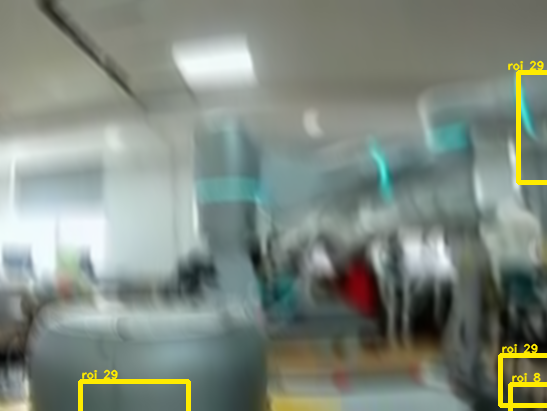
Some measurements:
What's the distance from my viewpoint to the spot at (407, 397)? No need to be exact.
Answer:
It's about 67 cm away.
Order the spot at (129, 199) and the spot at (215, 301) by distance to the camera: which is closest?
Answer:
The spot at (215, 301), it seems.
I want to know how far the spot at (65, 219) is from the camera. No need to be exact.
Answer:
It's 482 cm away.
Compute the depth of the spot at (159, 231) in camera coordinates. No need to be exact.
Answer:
Looks like 486 cm.
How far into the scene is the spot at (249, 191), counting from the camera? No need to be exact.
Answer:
The depth is 64 cm.
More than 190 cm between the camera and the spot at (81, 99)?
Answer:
yes
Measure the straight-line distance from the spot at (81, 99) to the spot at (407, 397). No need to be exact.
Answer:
Close to 404 cm.
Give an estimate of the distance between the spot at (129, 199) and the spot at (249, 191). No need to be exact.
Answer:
approx 459 cm
